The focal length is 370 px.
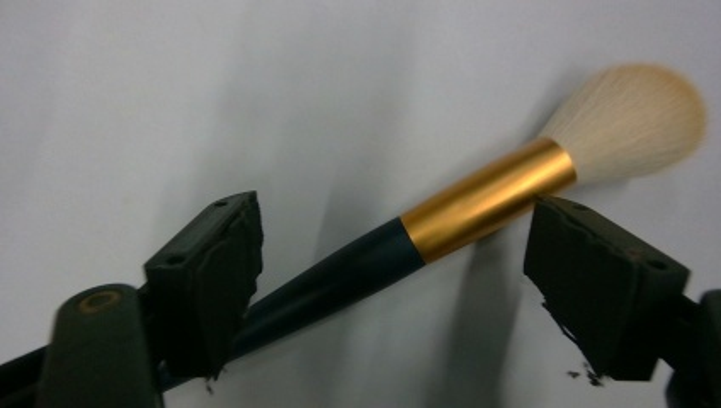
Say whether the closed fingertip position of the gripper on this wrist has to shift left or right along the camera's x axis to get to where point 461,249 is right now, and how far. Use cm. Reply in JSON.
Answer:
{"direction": "right", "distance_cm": 2.3}

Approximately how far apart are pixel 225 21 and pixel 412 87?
0.238 feet

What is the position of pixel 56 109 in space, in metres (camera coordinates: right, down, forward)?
(-0.117, -0.036, 0.140)

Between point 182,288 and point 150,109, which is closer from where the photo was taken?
point 182,288

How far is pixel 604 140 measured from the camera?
102mm

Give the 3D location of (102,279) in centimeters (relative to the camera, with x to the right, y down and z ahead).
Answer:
(-9.4, 2.8, 13.4)

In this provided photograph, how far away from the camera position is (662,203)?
0.366ft

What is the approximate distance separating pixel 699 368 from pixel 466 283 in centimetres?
6.4

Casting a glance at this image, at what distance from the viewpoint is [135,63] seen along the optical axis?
0.450 feet

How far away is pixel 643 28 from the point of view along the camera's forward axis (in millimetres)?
115

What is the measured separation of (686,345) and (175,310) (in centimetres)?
8.6

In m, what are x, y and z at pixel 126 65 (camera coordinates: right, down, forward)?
(-0.088, -0.052, 0.138)

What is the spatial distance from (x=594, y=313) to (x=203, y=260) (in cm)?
7.5

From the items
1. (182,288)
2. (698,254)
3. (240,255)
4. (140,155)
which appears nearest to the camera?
(182,288)

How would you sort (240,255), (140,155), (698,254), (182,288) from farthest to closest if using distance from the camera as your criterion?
(140,155)
(698,254)
(240,255)
(182,288)

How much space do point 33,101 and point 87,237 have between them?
0.192 feet

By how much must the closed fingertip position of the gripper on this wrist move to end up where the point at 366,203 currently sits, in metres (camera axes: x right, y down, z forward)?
(-0.008, -0.008, 0.010)

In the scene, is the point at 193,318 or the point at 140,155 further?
the point at 140,155

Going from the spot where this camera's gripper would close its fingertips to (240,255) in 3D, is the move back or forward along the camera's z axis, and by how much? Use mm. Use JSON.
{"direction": "back", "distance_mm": 30}

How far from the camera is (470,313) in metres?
0.118

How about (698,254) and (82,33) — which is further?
(82,33)

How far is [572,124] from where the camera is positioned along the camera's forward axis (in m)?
0.106

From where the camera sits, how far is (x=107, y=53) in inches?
5.47

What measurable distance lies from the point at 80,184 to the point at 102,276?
3.6 centimetres

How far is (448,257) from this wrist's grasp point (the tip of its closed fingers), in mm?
22

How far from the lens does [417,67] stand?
12.3cm

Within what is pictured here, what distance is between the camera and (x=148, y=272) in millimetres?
62
